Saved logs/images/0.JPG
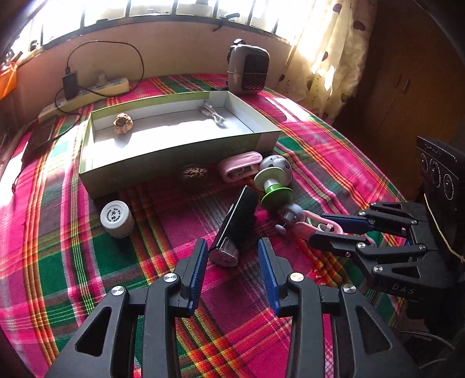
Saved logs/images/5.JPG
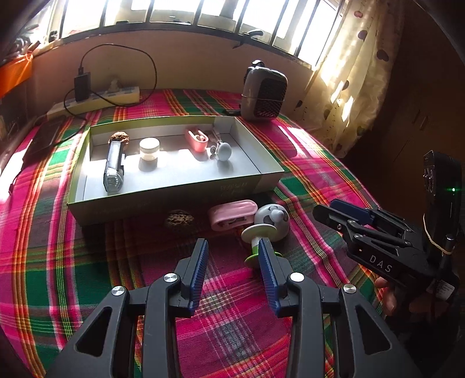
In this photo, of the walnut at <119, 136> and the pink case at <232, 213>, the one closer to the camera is the pink case.
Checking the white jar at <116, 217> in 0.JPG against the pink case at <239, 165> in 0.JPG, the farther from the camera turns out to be the pink case.
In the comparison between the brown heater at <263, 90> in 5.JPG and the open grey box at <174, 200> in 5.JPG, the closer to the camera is the open grey box.
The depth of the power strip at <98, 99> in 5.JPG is 27.8 centimeters.
